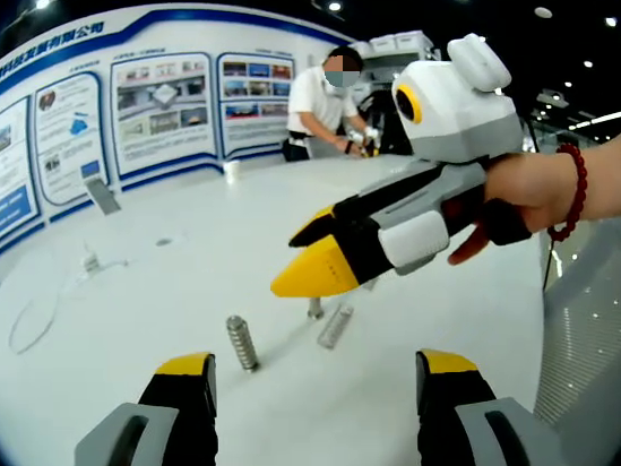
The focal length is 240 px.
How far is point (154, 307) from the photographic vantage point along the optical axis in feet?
0.821

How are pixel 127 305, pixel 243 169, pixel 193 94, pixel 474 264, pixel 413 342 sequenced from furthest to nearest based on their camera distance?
pixel 243 169 → pixel 193 94 → pixel 474 264 → pixel 127 305 → pixel 413 342

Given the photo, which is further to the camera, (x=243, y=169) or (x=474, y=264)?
(x=243, y=169)

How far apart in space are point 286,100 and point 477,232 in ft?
9.225

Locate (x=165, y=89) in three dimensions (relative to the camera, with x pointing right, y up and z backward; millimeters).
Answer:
(-1264, 1268, -1543)

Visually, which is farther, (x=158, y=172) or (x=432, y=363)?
(x=158, y=172)

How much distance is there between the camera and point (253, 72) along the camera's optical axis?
6.791ft

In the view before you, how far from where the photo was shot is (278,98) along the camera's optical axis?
238.9cm

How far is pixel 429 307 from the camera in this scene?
0.231m

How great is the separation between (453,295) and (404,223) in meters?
0.200

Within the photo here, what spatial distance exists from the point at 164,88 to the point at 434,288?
233.5cm

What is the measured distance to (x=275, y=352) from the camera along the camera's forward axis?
0.639 ft

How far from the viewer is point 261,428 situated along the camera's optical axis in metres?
0.126

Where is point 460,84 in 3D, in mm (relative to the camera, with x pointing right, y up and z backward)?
(82, 82, -93)

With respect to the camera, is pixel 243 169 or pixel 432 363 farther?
pixel 243 169

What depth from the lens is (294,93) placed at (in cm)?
134.8

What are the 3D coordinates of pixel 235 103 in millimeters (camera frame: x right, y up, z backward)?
(-745, 1303, -2073)

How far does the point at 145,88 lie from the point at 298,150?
149.9 cm

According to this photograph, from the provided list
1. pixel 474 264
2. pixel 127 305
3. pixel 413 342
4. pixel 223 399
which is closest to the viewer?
pixel 223 399

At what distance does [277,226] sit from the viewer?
0.469m

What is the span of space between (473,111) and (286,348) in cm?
22.6

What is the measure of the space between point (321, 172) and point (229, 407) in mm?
971

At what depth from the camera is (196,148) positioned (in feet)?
6.429
